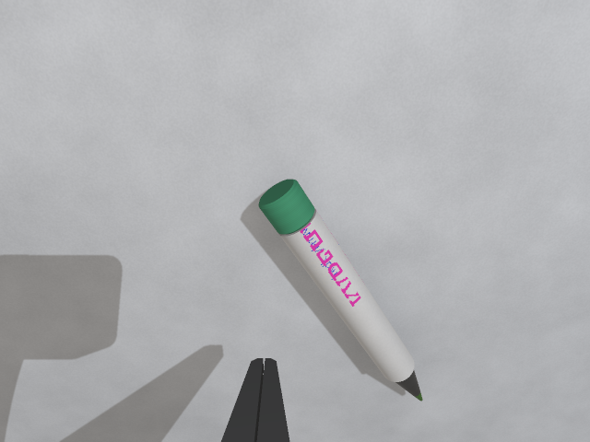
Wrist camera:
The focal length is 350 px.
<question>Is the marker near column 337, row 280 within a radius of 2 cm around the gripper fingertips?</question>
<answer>No.</answer>
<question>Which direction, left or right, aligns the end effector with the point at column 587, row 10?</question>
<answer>Right.</answer>
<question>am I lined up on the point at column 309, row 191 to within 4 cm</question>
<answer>No.</answer>
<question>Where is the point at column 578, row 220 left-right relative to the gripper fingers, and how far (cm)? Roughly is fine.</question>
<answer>Right: 13 cm.</answer>
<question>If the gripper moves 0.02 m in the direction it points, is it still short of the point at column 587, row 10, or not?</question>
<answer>Yes.</answer>
